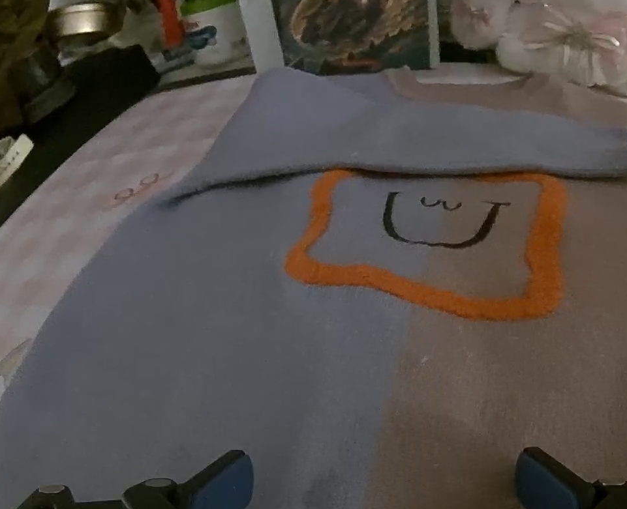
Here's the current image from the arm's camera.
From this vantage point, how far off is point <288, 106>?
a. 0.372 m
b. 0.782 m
a.

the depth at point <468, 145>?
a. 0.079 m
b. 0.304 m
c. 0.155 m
b.

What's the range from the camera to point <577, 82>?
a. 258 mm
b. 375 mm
b.

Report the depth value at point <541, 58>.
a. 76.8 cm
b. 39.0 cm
b.

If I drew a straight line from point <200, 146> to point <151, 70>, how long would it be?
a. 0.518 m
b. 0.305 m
b.

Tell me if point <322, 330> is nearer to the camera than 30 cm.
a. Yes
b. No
a.

